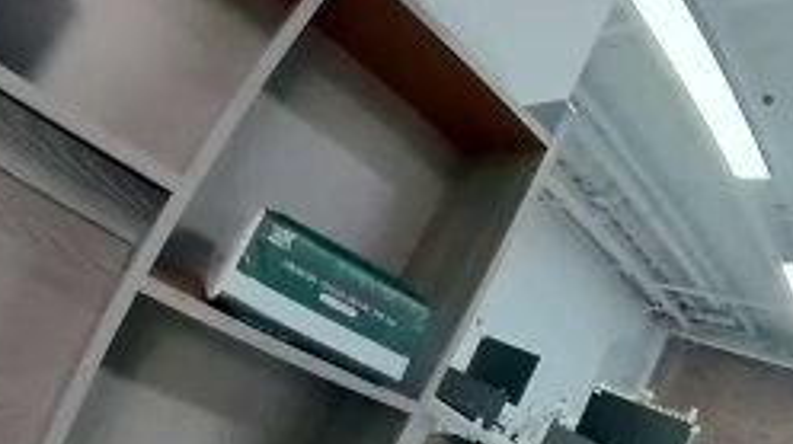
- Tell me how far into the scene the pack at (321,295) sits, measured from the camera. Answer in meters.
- 0.341 m
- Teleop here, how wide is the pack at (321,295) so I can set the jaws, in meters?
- 0.079 m
